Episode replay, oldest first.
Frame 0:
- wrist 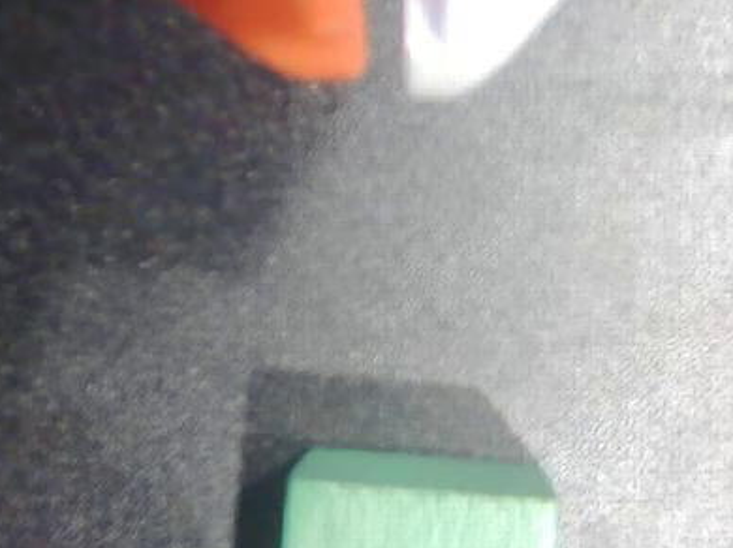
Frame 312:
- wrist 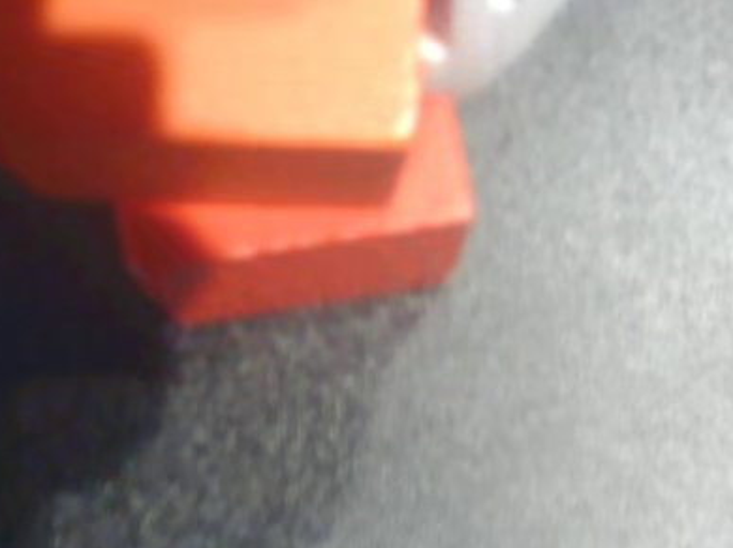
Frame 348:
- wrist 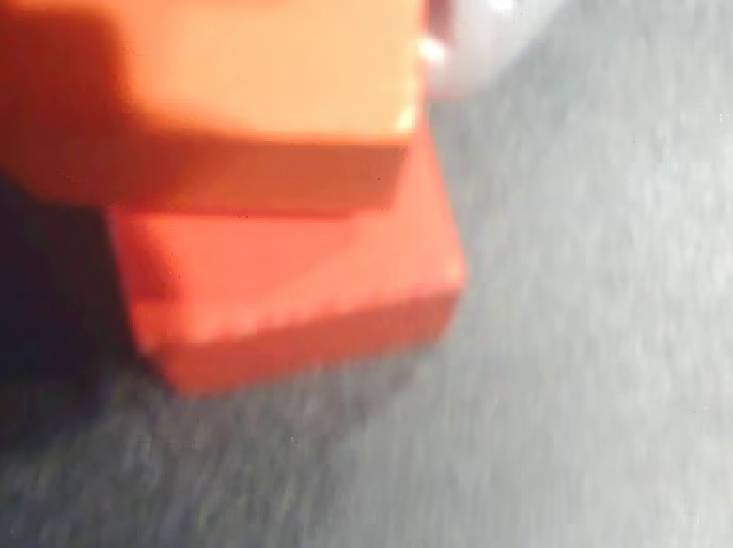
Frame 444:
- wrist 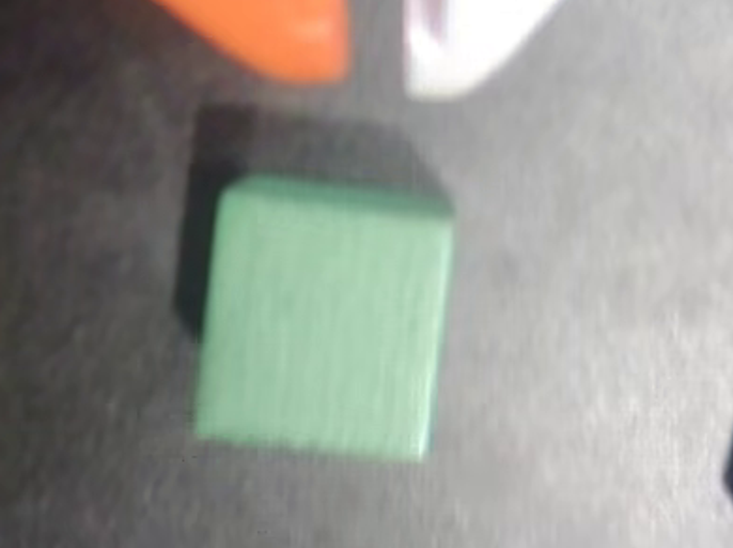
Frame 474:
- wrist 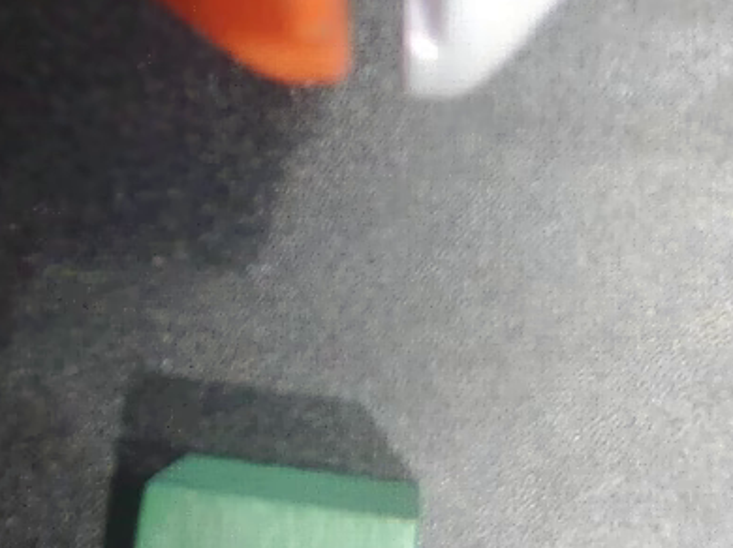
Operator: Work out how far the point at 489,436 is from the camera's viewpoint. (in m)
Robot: 0.160 m.
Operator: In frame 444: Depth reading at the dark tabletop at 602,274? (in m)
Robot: 0.151 m or so.
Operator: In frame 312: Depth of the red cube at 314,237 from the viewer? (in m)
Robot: Roughly 0.062 m from the viewpoint.
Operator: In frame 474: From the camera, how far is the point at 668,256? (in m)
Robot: Maybe 0.164 m.
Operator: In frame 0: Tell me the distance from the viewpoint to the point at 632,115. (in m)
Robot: That's 0.162 m.
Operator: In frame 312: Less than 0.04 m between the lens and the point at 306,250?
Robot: no
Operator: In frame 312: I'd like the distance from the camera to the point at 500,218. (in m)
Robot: Approximately 0.072 m.
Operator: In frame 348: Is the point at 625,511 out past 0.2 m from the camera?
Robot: no
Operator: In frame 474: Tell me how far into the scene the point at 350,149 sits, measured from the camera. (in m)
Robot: I'd say 0.160 m.
